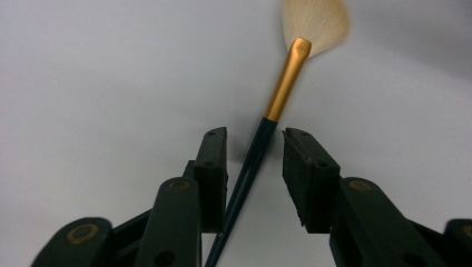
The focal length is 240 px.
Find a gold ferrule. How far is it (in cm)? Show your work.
Pixel: (298, 51)
Opposite edges: (269, 118), (304, 40)
Size in pixels = √((304 - 269)² + (118 - 40)²) = 85 px
Physical size ≈ 3.4 cm
Distance from the camera = focal length · physical size / size in pixels = 240 · 3.4 / 85 = 9.6 cm
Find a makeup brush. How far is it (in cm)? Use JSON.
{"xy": [315, 18], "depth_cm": 9.6}
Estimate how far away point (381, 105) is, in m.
0.10
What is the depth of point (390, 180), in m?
0.11
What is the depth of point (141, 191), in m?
0.12
